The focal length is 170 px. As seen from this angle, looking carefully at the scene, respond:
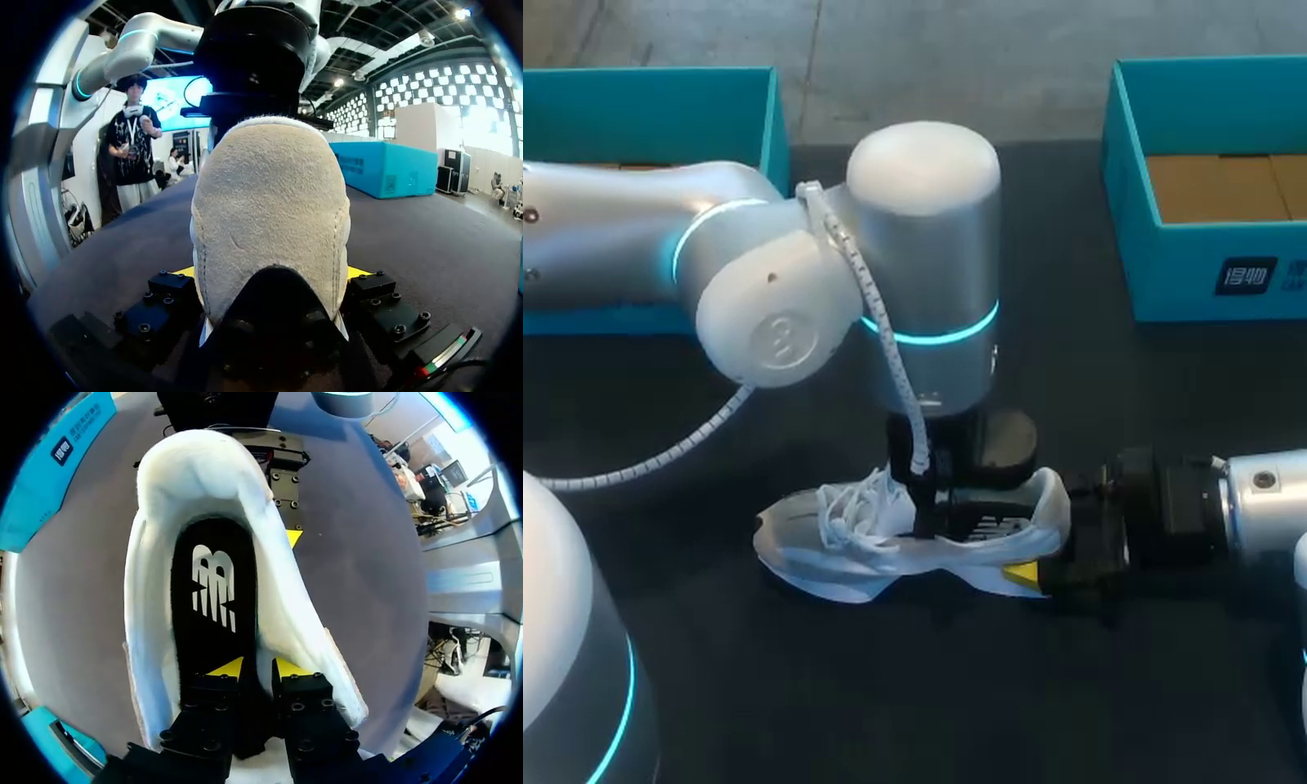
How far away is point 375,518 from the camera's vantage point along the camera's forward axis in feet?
0.62

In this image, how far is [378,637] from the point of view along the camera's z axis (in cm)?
17.9

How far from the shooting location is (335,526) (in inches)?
6.87

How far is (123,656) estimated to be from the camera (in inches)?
5.14

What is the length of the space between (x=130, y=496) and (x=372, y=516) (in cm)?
31.4

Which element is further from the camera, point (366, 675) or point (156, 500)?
point (366, 675)

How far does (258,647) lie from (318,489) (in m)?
0.19

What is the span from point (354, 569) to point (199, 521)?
166mm

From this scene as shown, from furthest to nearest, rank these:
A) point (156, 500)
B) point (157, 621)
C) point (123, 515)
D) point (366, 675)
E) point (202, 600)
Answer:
point (366, 675) > point (123, 515) > point (202, 600) > point (157, 621) > point (156, 500)

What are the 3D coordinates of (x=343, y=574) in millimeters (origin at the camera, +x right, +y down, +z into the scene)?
(90, -19, 173)

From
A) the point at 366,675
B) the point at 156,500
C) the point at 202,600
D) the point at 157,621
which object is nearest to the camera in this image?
the point at 156,500

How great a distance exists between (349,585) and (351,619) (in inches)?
1.51

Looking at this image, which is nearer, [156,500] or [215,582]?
[156,500]

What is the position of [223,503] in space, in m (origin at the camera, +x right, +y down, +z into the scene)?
(-0.019, -0.046, 0.080)

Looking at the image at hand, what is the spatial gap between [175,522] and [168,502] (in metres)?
0.02

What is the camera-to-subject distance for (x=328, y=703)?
0.06m

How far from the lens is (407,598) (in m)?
0.19

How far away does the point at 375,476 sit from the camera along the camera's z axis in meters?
0.20

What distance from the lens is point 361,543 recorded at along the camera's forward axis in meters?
0.18

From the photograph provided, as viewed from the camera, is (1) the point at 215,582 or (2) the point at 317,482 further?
(2) the point at 317,482

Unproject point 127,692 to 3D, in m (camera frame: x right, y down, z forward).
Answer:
(-0.150, 0.113, 0.127)

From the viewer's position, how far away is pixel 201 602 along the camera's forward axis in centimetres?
11.2

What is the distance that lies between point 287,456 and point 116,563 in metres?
0.18
